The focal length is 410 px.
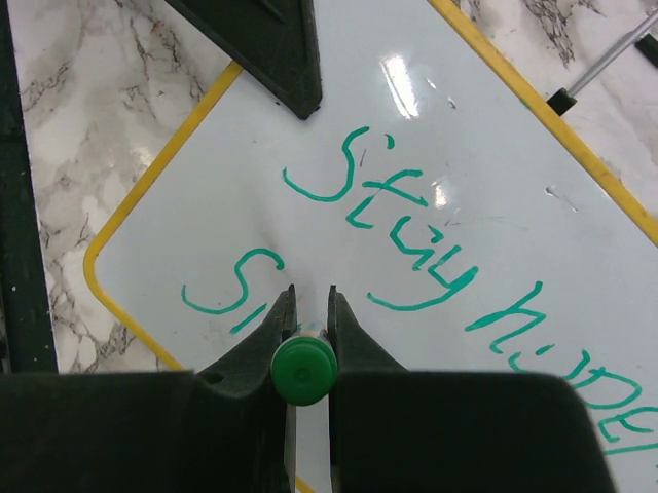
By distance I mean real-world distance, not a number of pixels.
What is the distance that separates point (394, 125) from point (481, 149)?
3.7 centimetres

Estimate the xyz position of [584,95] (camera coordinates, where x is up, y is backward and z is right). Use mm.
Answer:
(113, -293, 186)

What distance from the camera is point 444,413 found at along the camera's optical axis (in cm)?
3.5

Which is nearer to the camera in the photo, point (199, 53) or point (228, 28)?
point (228, 28)

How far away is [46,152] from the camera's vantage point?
251mm

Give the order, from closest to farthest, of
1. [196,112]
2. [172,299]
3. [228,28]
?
[228,28], [196,112], [172,299]

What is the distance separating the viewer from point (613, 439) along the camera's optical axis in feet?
0.620

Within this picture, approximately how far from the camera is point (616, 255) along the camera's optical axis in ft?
0.548

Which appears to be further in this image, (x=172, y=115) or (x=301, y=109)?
(x=172, y=115)

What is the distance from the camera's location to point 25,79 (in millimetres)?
258

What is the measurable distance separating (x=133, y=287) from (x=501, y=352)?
183 millimetres

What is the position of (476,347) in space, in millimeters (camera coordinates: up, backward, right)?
(-47, -189, 68)

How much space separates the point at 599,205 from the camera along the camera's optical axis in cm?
16.3

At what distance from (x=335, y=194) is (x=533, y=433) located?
0.153m

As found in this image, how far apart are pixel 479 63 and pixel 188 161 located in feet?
0.428

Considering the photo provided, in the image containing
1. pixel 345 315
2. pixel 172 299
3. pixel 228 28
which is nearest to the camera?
pixel 345 315

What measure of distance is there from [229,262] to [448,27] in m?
0.138

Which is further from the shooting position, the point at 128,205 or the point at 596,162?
the point at 128,205

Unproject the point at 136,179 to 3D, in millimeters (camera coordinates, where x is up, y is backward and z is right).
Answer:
(44, -254, -124)

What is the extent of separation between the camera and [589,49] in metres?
0.300

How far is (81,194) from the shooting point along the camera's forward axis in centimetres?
24.9

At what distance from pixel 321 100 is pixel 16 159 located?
0.717 feet

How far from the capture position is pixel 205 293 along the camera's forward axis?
201 mm
